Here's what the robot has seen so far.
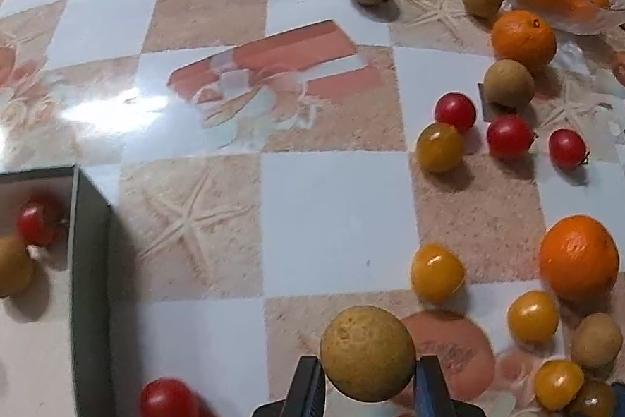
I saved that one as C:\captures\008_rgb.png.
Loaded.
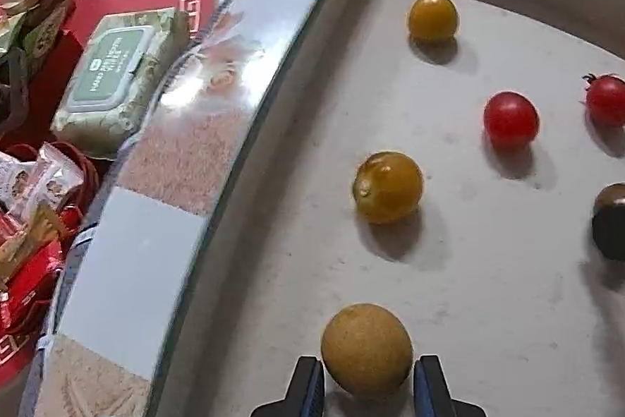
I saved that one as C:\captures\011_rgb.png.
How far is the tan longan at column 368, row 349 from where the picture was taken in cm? around 11.3 centimeters
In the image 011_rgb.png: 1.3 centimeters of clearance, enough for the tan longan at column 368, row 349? no
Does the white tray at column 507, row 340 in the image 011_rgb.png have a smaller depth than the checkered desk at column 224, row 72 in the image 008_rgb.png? yes
